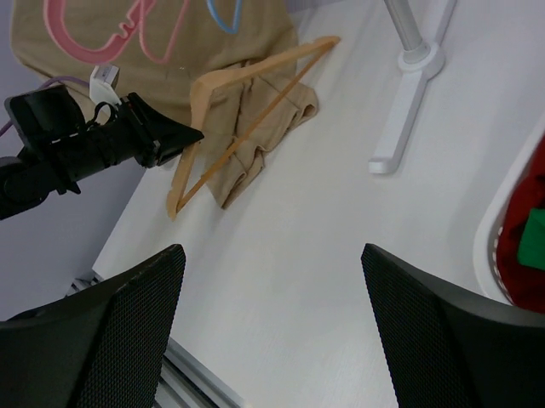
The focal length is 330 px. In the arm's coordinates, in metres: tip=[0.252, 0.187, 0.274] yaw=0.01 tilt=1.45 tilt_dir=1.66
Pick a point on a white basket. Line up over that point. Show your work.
White basket: at (485, 244)
Spot straight below the gripper: (419, 341)
Offset right in the picture ≈ 0.084 m
Offset up in the picture ≈ 0.050 m
Picture right, in the arm's axes = (cos(yaw), sin(yaw)) = (cos(0.01), sin(0.01)) = (1.000, 0.010)
Picture up, in the arm's axes = (-sin(yaw), cos(yaw)) = (-0.010, 1.000)
Move = offset right × picture right + offset up × picture up = 0.084 × (1.000, 0.010) + 0.050 × (-0.010, 1.000) = (0.084, 0.051) m
Goal = tip + move = (0.252, 0.187) + (0.084, 0.051) = (0.336, 0.238) m
Distance to move = √(0.084² + 0.051²) = 0.098 m
Already lined up (within 0.02 m)? 0.098 ≥ 0.02, so no
